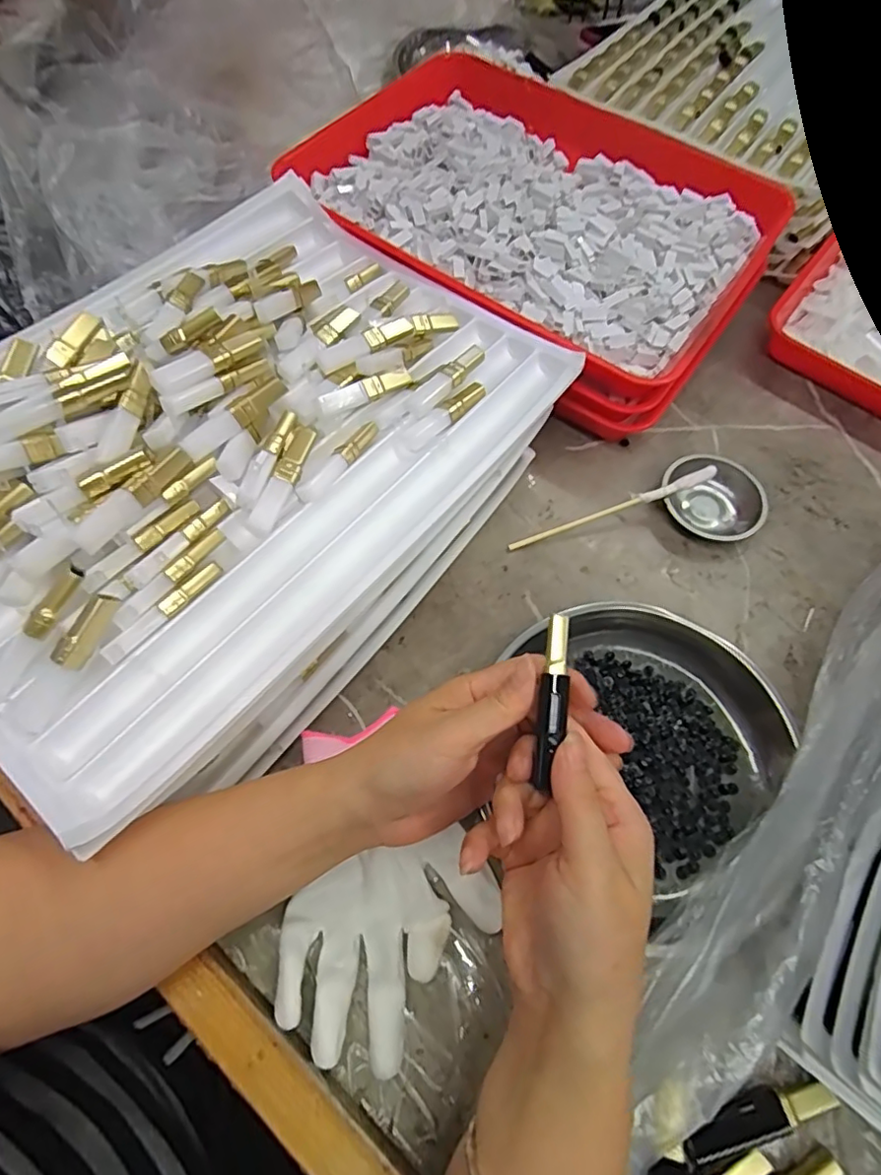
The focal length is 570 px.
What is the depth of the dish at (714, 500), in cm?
46.3
